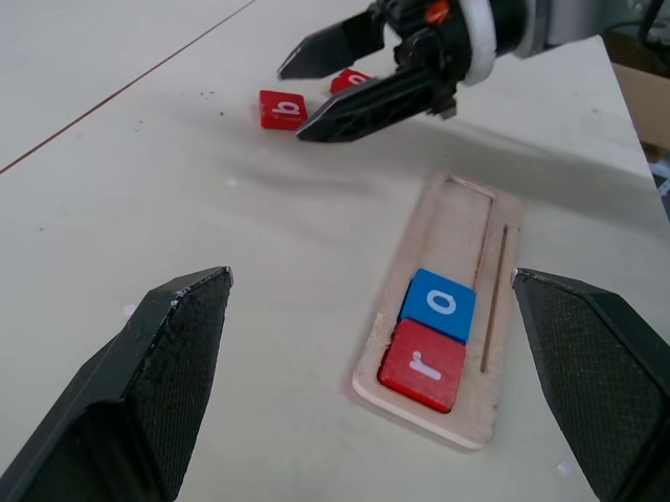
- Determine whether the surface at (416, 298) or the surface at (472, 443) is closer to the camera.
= surface at (472, 443)
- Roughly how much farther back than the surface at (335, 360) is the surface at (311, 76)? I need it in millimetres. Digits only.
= 106
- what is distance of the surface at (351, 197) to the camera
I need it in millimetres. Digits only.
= 239
